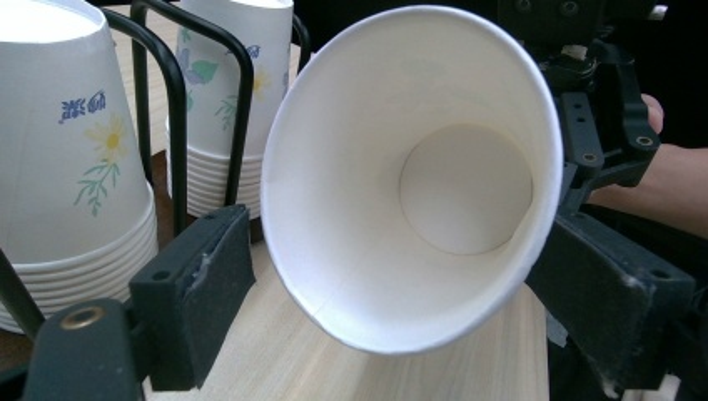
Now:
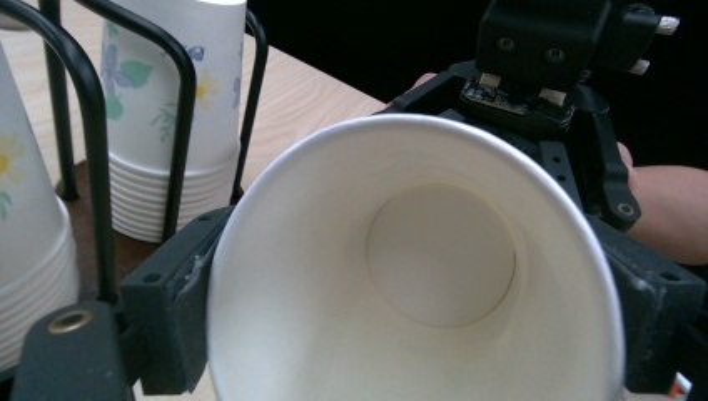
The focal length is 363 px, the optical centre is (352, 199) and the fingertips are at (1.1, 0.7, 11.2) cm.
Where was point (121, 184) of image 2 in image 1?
[190, 170]
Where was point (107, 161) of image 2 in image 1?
[186, 142]
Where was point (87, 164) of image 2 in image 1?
[169, 149]
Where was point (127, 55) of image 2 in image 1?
[197, 56]
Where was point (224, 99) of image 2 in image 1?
[275, 91]
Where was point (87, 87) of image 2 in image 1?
[173, 82]
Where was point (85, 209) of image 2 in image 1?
[162, 193]
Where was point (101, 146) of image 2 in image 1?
[181, 129]
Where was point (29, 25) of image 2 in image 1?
[131, 35]
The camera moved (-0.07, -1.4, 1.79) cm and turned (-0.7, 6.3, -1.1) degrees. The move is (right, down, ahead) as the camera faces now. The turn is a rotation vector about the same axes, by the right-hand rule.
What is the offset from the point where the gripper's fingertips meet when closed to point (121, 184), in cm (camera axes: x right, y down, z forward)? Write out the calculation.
In image 1: (190, 170)
Lens distortion: small
Corrected for the turn = (190, 170) rotated by (0.7, -6.3, 1.1) degrees = (140, 160)
Disparity in y = 160 - 184 = -24 px
Pixels from centre = 160 - 199 = -39 px
Depth = (focal length × move down - pixels from centre × move ahead) / disparity = (363 × (-1.4) - (-39) × 1.79) / (-24) = (-508.2 - (-69.81)) / (-24) = -438.39 / (-24) = 18.3 cm
Right of the camera = (x - centre x) × depth / focal length = (121 - 352) × 18.3 / 363 = -11.6 cm
Down from the camera = (y - centre y) × depth / focal length = (184 - 199) × 18.3 / 363 = -0.8 cm
From the fingertips = (right, down, depth) - fingertips = (-11.6, -0.8, 18.3) - (1.1, 0.7, 11.2) = (-12.7, -1.5, 7.1) cm
Between the fingers? no
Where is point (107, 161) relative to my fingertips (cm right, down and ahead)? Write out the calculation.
In image 1: (186, 142)
Lens distortion: small
Corrected for the turn = (186, 142) rotated by (0.7, -6.3, 1.1) degrees = (136, 130)
Disparity in y = 130 - 161 = -31 px
Pixels from centre = 130 - 199 = -69 px
Depth = (focal length × move down - pixels from centre × move ahead) / disparity = (363 × (-1.4) - (-69) × 1.79) / (-31) = (-508.2 - (-123.51)) / (-31) = -384.69 / (-31) = 12.4 cm
Right of the camera = (x - centre x) × depth / focal length = (107 - 352) × 12.4 / 363 = -8.4 cm
Down from the camera = (y - centre y) × depth / focal length = (161 - 199) × 12.4 / 363 = -1.3 cm
From the fingertips = (right, down, depth) - fingertips = (-8.4, -1.3, 12.4) - (1.1, 0.7, 11.2) = (-9.5, -2.0, 1.2) cm
Between the fingers? no
